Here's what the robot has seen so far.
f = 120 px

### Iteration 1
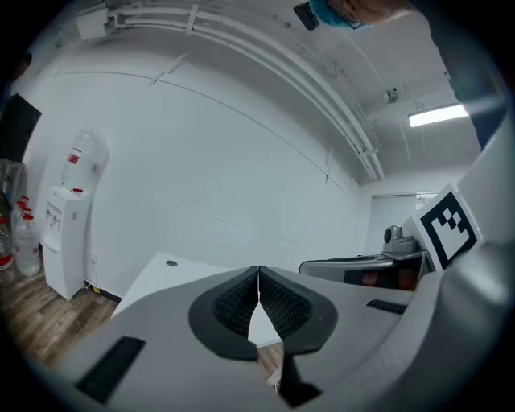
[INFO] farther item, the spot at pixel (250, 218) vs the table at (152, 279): the spot at pixel (250, 218)

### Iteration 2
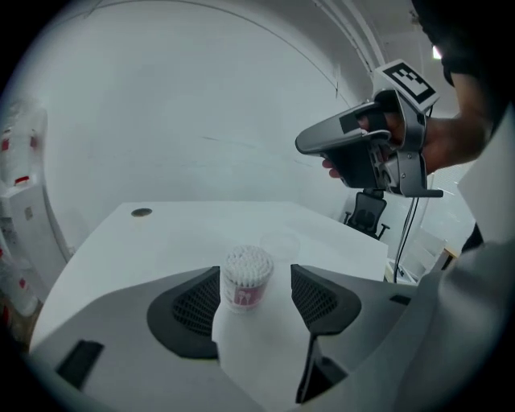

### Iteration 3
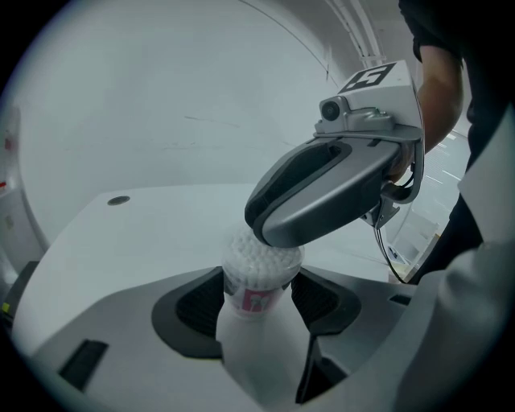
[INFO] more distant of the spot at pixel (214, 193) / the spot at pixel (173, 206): the spot at pixel (214, 193)
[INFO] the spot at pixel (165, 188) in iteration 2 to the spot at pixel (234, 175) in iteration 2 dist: 0.404 meters
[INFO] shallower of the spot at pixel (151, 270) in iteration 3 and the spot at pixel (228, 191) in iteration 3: the spot at pixel (151, 270) in iteration 3
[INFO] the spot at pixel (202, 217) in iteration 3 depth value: 0.264 meters
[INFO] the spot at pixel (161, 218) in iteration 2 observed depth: 0.311 meters
